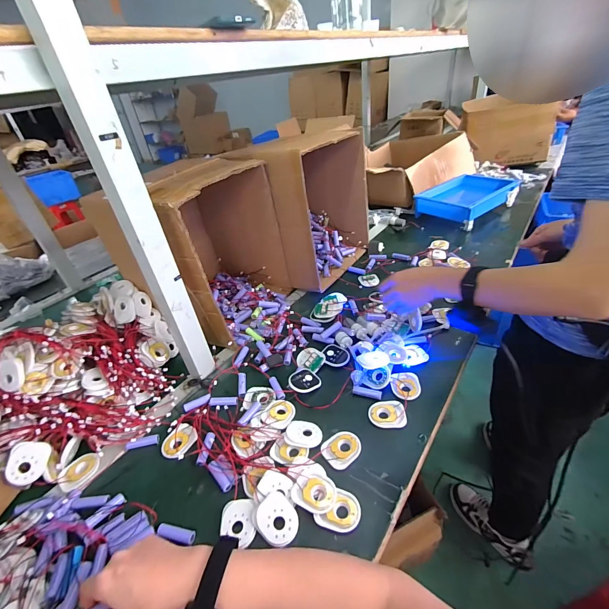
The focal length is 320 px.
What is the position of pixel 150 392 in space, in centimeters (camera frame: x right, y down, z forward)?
(-30.0, 17.2, 61.7)

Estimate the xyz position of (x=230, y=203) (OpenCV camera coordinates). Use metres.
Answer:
(-0.184, -0.251, 0.789)

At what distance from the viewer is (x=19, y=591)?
14.54 inches

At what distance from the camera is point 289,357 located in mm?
646

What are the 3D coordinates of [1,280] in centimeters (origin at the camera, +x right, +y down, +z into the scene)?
(-100.6, -7.9, 105.3)

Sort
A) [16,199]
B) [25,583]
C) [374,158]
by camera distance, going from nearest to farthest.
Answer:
[25,583], [16,199], [374,158]

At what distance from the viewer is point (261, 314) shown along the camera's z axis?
0.74 meters

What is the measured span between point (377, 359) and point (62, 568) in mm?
524

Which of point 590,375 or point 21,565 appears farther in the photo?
point 590,375

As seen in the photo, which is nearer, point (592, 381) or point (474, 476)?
point (592, 381)

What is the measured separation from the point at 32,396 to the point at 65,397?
0.04 metres

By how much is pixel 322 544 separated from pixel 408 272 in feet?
1.37

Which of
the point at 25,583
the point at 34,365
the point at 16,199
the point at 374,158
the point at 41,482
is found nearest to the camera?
the point at 25,583

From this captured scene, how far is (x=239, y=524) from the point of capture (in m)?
0.42

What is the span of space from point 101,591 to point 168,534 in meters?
0.11

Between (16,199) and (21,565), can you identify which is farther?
(16,199)

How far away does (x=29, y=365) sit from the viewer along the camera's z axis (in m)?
0.55

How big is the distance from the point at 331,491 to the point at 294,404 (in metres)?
0.16

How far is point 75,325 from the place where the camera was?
633mm

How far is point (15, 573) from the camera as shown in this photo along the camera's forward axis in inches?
15.01

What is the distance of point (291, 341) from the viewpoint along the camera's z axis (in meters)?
0.68

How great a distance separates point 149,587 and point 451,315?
0.52 m

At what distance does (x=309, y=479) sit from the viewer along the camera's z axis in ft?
1.44
